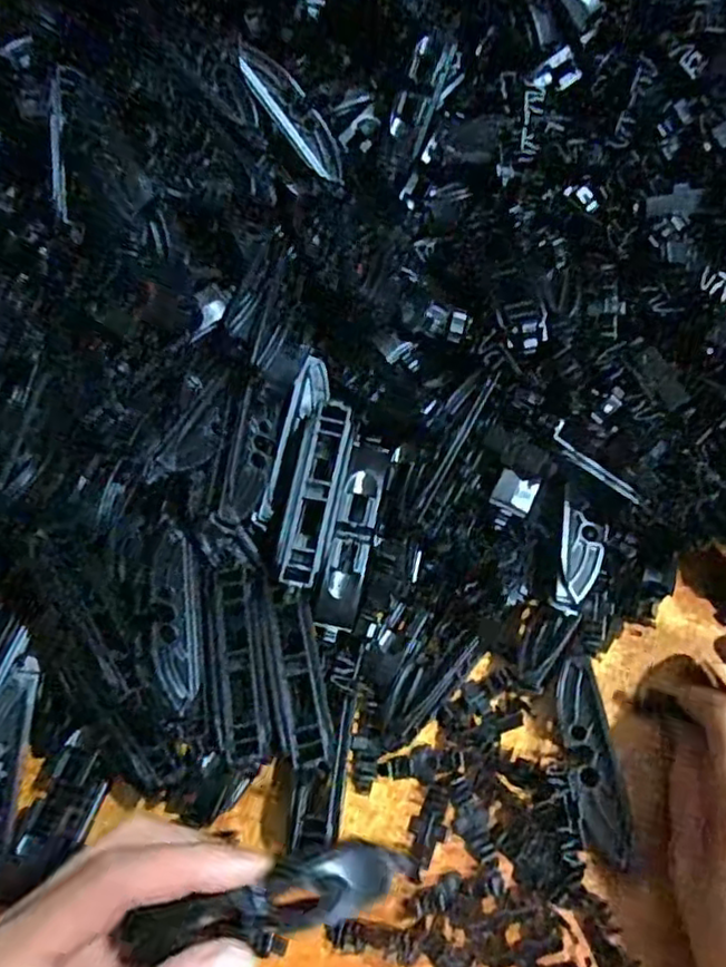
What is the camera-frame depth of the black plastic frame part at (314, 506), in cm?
28.2
